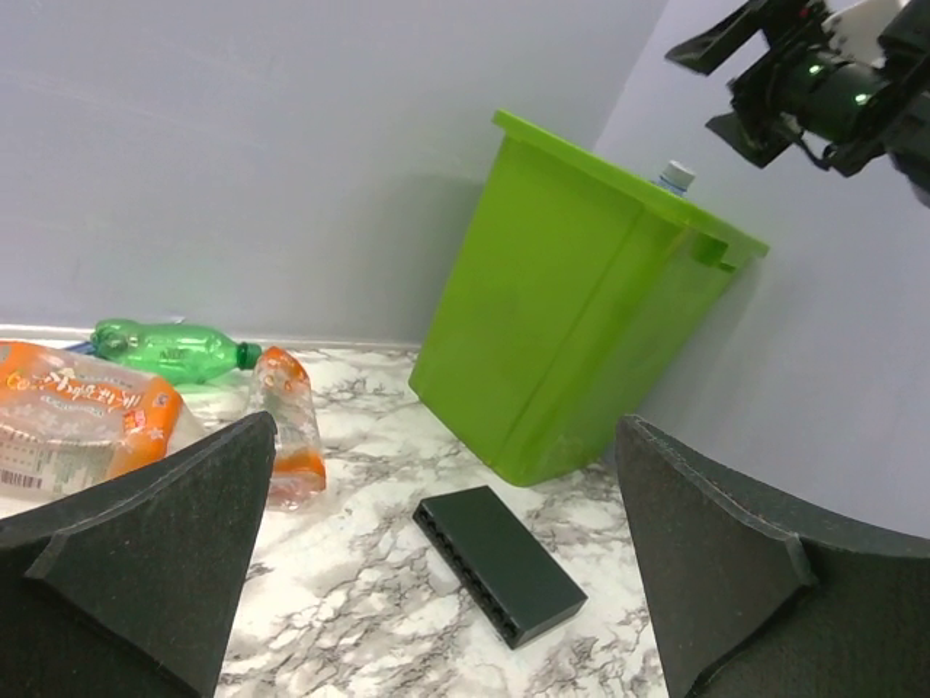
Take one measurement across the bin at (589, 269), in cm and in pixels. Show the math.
True span ≈ 37.2 cm
Edges: (491, 466), (634, 176)
Span in the image = √((634 - 491)² + (466 - 176)²) = 323 px
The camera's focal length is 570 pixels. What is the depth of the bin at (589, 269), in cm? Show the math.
Depth = focal length · true span / span in the image = 570 · 37.2 / 323 = 65.6 cm
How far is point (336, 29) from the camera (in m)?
0.60
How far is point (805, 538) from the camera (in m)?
0.07
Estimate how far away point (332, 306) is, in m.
0.80
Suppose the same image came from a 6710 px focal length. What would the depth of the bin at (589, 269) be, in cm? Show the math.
Depth = focal length · true span / span in the image = 6710 · 37.2 / 323 = 772.8 cm
